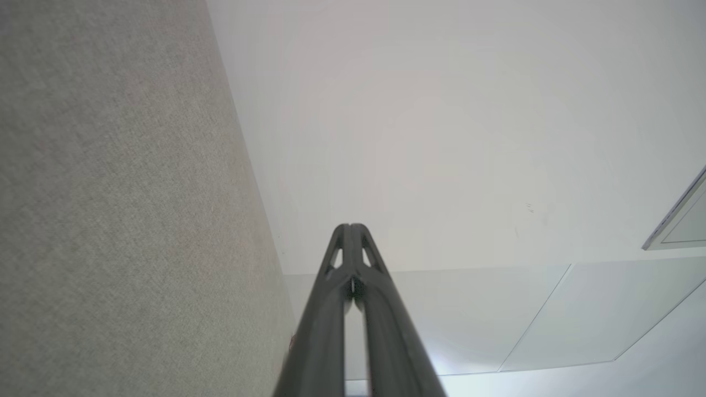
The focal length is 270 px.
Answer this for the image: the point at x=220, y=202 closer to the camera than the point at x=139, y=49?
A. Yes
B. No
B. No
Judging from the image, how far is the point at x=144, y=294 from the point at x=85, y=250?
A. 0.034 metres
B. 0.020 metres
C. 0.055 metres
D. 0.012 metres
C. 0.055 metres
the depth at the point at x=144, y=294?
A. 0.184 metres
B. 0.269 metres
A. 0.184 metres
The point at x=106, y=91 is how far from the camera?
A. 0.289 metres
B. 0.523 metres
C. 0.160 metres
C. 0.160 metres
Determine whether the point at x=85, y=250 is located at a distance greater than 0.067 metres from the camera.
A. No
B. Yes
B. Yes
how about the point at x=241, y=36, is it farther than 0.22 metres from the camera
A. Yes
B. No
A. Yes
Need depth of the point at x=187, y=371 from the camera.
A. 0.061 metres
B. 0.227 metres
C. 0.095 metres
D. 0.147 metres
B. 0.227 metres
